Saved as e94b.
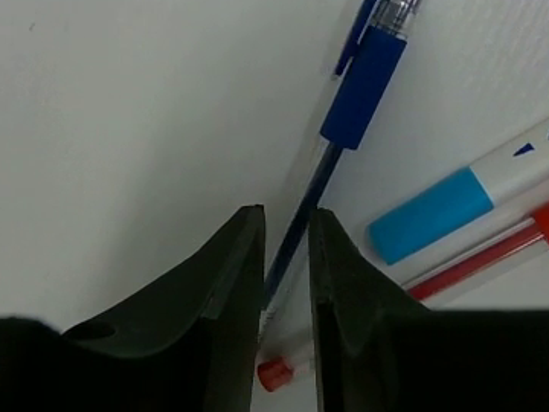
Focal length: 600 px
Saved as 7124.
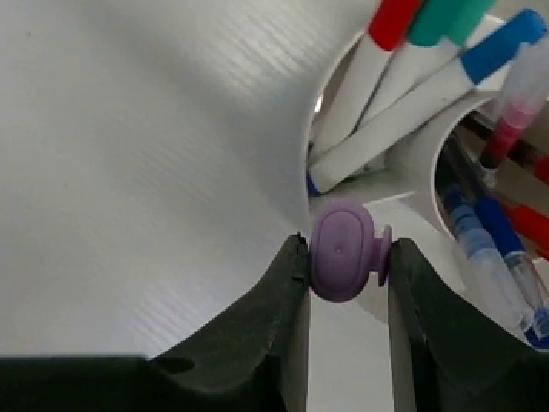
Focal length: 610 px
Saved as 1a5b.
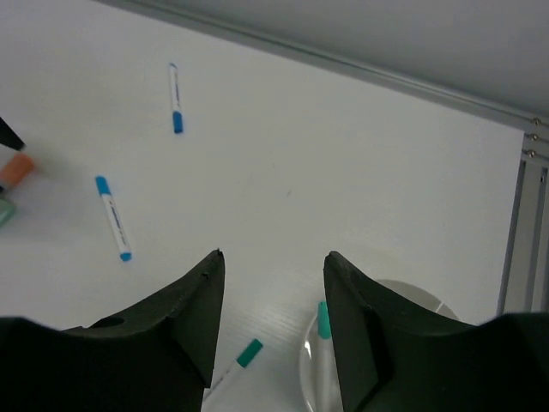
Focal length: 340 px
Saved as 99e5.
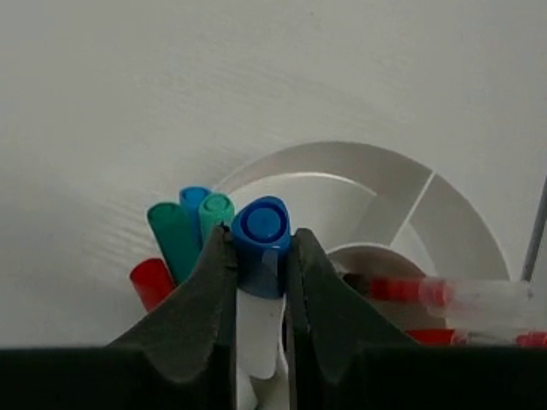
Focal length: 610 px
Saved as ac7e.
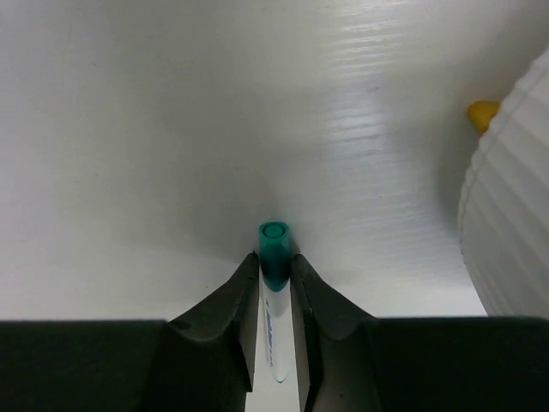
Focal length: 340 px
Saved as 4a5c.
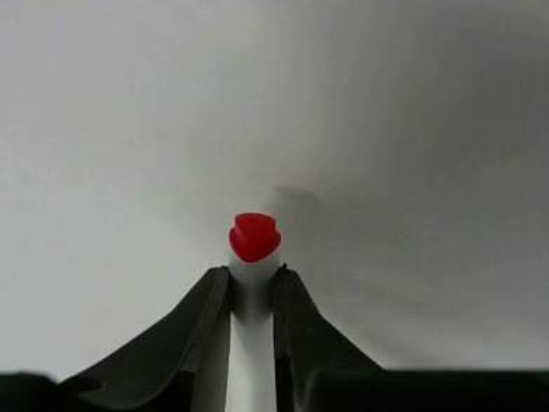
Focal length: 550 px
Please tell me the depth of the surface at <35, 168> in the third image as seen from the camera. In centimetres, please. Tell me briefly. Close to 45 cm.
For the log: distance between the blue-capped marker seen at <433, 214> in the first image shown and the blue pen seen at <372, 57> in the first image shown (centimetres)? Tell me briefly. Roughly 4 cm.
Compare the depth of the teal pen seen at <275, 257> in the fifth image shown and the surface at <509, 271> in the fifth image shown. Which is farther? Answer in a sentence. The teal pen seen at <275, 257> in the fifth image shown is farther.
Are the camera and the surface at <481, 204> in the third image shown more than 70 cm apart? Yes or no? no
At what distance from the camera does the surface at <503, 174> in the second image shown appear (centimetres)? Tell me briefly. Around 22 cm.
